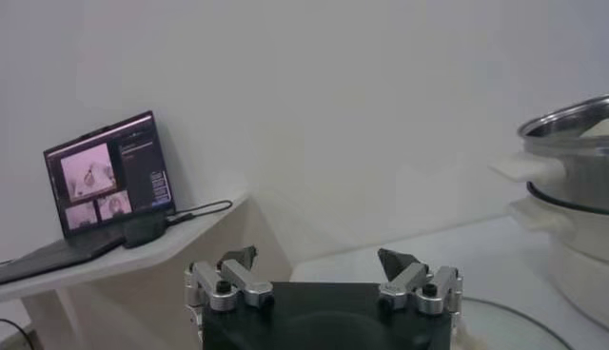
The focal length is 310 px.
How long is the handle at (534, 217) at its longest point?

2.9 in.

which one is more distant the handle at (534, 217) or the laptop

The laptop.

